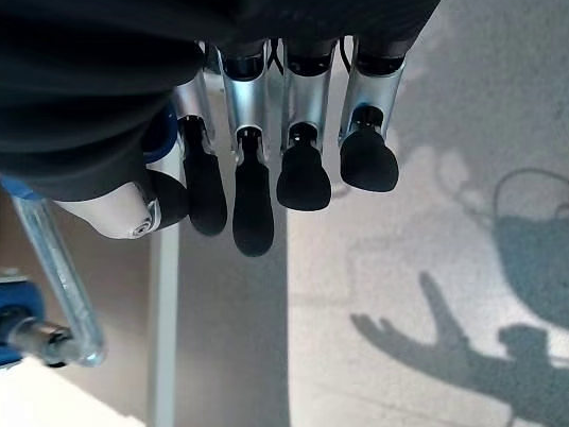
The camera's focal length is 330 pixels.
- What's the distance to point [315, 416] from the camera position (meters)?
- ~0.543 meters
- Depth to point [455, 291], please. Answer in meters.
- ~0.461 meters
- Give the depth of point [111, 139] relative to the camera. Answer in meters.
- ~0.061 meters
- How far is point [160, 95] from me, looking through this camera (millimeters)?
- ~61 millimeters
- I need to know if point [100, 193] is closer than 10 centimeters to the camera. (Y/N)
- Y
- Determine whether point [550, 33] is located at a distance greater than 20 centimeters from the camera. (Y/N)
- Y
